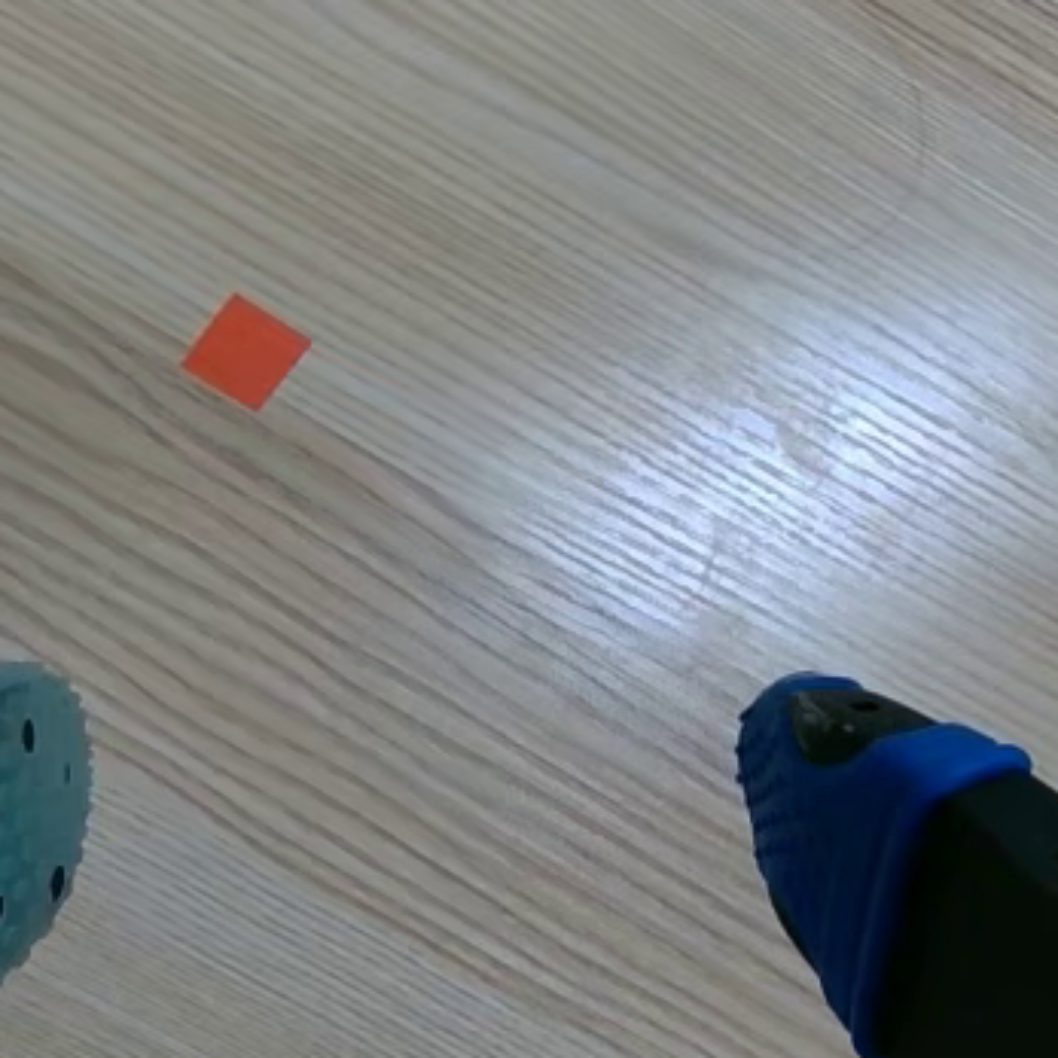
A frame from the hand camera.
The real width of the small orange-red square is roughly 19mm.
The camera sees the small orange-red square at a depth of 254mm.
